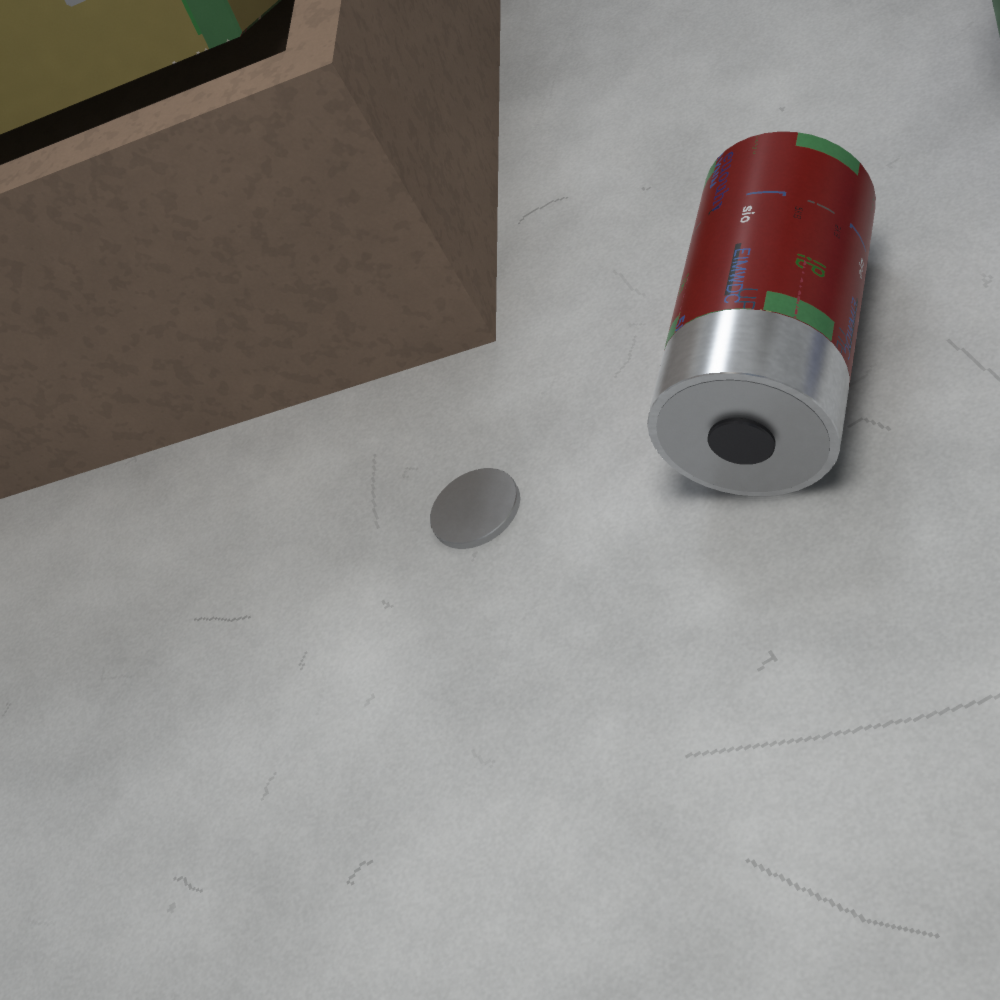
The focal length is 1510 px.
**What's the distance between the surface at [637, 410] and the battery @ [766, 318]?
A. 10.2 cm B. 5.0 cm C. 14.5 cm D. 7.1 cm**
B

**Seen from the camera, which is farther off, the surface at [26, 150] or the battery @ [766, 318]?
A. the battery @ [766, 318] B. the surface at [26, 150]**
B

**What distance separates the surface at [93, 224] from the coin @ [475, 508]?
A. 5.6 cm B. 3.2 cm C. 9.7 cm**
C

**In this picture, how far from the camera is the coin @ [475, 508]?
A. 44.9 cm B. 29.6 cm**
B

**Which has the larger depth value, the surface at [637, 410] or the surface at [183, 66]?
A. the surface at [637, 410] B. the surface at [183, 66]**
B

